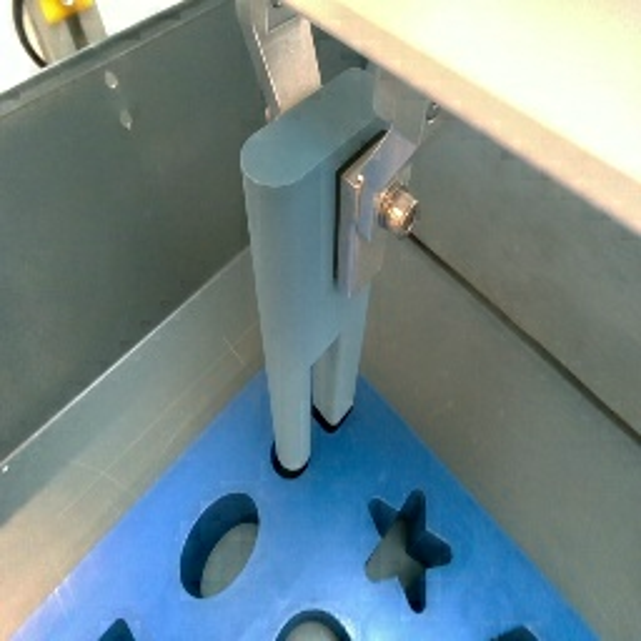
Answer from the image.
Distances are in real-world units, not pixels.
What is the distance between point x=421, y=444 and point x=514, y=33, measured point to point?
18.8 cm

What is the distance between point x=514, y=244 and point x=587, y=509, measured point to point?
15.4 cm

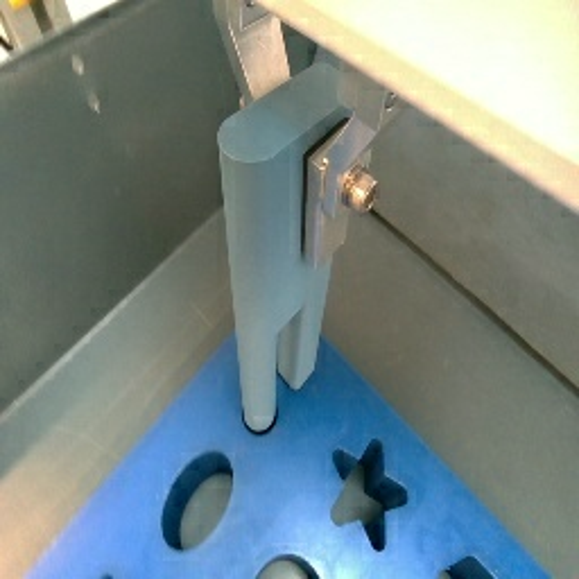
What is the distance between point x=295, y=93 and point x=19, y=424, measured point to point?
27.5 cm

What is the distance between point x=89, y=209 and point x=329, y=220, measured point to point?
20.8 cm

